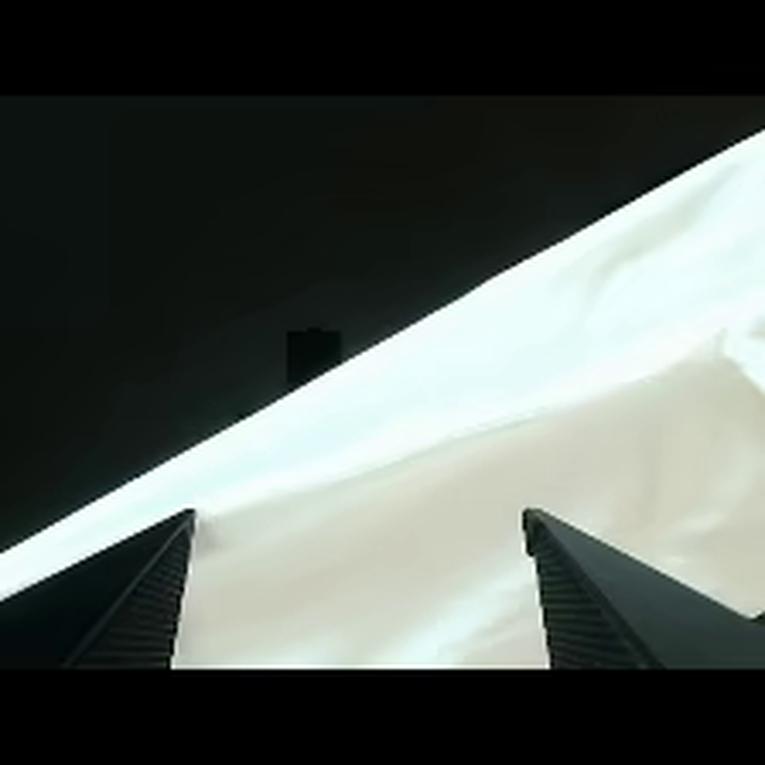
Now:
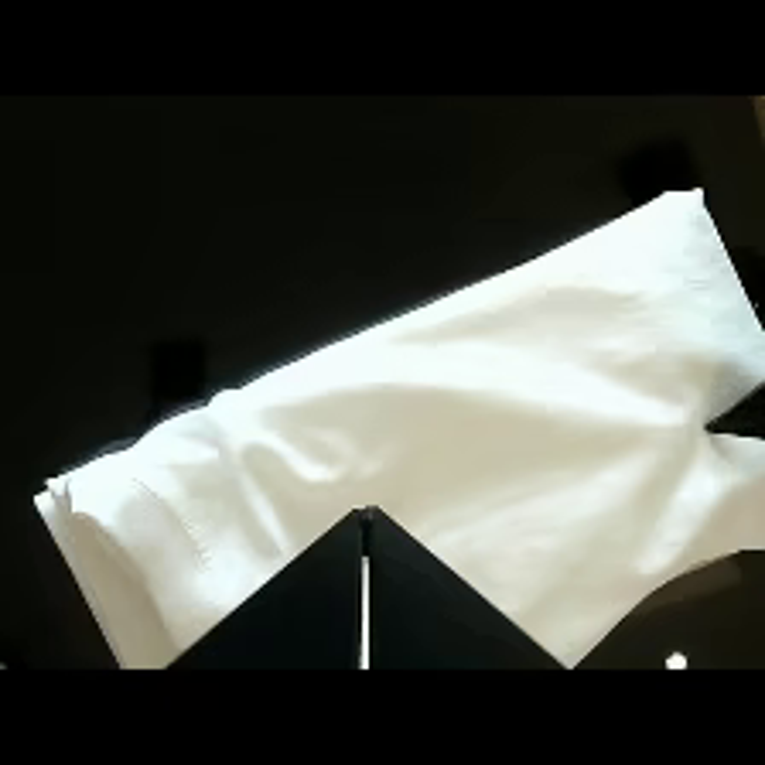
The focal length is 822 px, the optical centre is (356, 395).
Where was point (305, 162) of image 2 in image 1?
out of view
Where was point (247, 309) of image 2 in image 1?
out of view
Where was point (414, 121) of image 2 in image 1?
[82, 223]
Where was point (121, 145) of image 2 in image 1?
out of view
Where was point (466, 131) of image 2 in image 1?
[146, 218]
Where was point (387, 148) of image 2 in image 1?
[58, 263]
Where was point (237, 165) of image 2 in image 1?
out of view
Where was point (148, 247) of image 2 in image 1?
out of view
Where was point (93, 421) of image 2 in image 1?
out of view
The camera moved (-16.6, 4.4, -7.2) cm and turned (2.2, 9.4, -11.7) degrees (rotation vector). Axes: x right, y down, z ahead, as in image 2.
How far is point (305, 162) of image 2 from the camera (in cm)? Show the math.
In image 1: out of view, so can't triangulate
Depth ≈ 36.0 cm
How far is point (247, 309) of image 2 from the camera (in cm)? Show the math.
In image 1: out of view, so can't triangulate
Depth ≈ 35.9 cm
